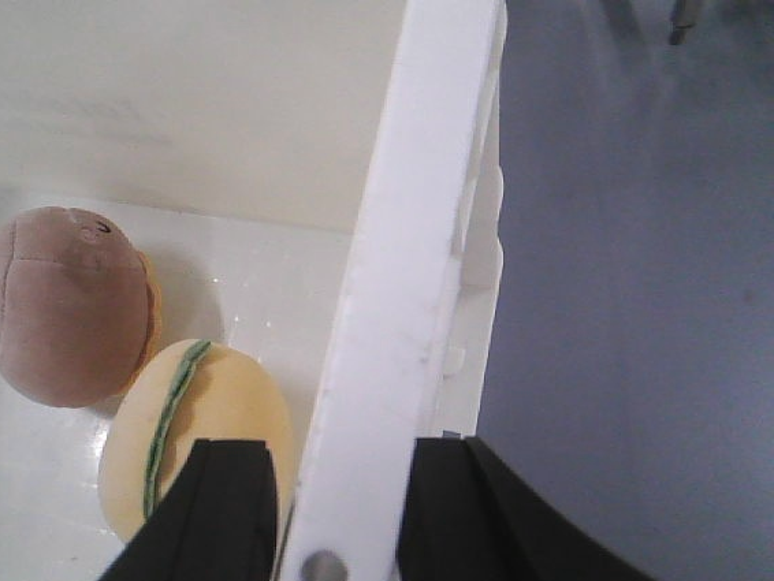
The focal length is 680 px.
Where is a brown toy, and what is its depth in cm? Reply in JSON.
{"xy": [67, 294], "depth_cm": 29.5}
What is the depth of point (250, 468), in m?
0.10
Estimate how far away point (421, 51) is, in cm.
11.4
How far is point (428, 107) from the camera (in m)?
0.11
